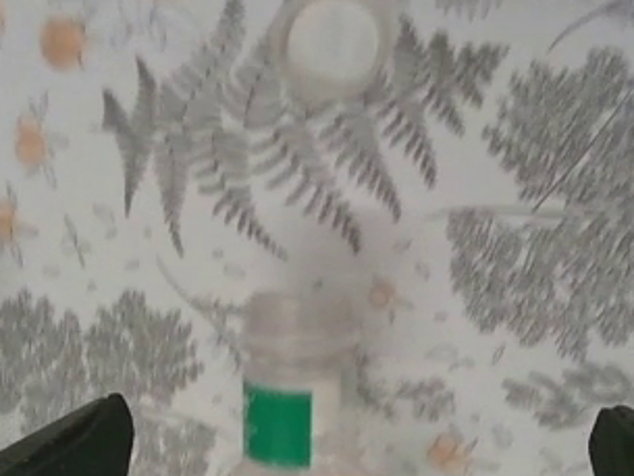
Which of the cap at pixel [329, 42] and the surface at [50, 398] is the camera farther from?

the surface at [50, 398]

Does the surface at [275, 414] sit beyond the 200 mm mark from the camera? Answer yes or no.

yes

How much distance separates the camera from the surface at [495, 281] in mm?

297 mm

How far away from the viewer does the surface at [111, 265] sit in mm?

340 mm

Find the depth of the surface at [605, 169]. In mm, please.

283 mm

How far away does the surface at [416, 300] sit from the point where this was shot in mm?

306 mm

Could you check if the surface at [292, 304] is closer to the camera than 580 mm? Answer yes or no.

yes

